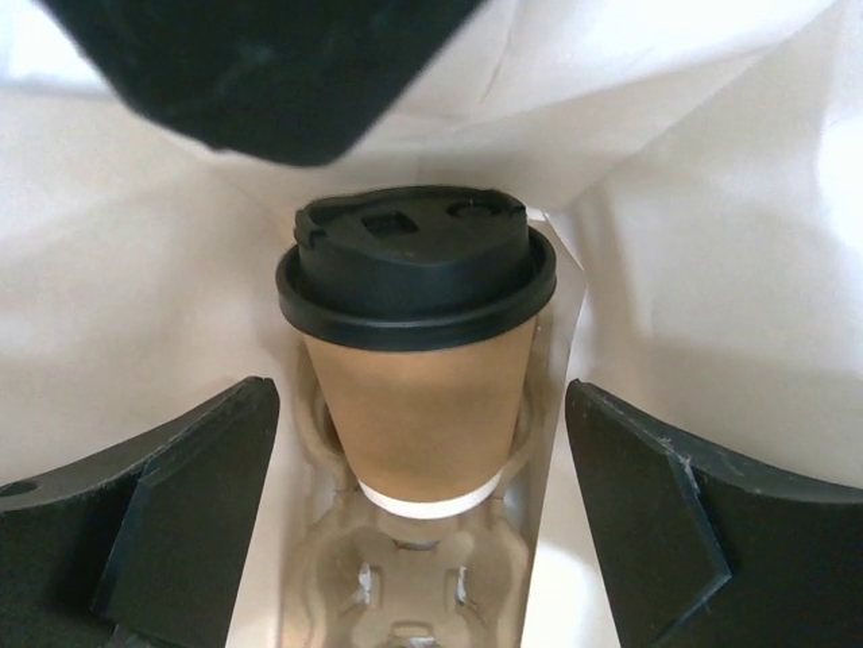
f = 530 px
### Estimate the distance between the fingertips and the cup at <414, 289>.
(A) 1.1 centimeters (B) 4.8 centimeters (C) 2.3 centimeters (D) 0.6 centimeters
B

